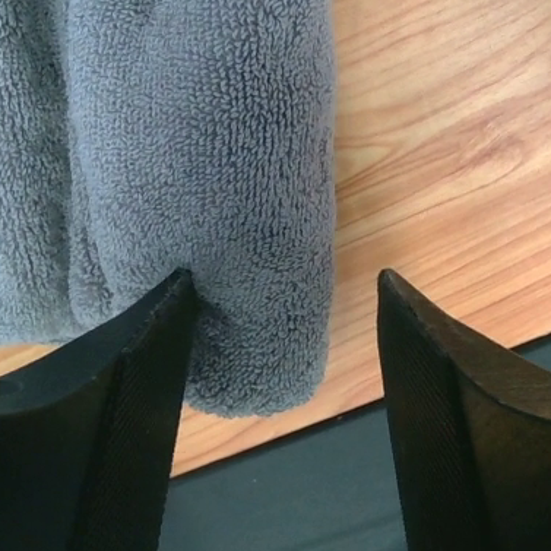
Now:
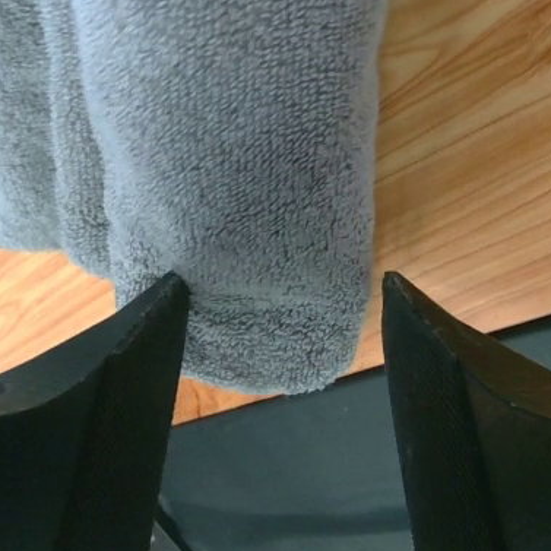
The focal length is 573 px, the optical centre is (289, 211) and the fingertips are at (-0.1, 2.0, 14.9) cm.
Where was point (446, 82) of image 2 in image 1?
[394, 174]
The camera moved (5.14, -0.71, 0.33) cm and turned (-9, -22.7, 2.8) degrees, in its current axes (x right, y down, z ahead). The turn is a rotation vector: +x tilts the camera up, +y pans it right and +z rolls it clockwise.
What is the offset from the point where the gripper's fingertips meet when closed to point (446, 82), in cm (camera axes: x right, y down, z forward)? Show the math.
In image 1: (394, 174)
Lens distortion: small
Corrected for the turn = (394, 174) rotated by (9, 22.7, -2.8) degrees = (665, 53)
Parallax in x = 665 - 446 = 219 px
Pixels from centre = 665 - 289 = 376 px
Depth = (focal length * move right - pixels from centre * move ahead) / parallax = (573 * 5.14 - 376 * 0.33) / 219 = (2945.22 - 124.08) / 219 = 2821.14 / 219 = 12.9 cm
Right of the camera = (x - centre x) * depth / focal length = (446 - 289) * 12.9 / 573 = 3.5 cm
Down from the camera = (y - centre y) * depth / focal length = (82 - 211) * 12.9 / 573 = -2.9 cm
From the fingertips = (right, down, depth) - fingertips = (3.5, -2.9, 12.9) - (-0.1, 2.0, 14.9) = (3.6, -4.9, -2.0) cm
Between the fingers? no
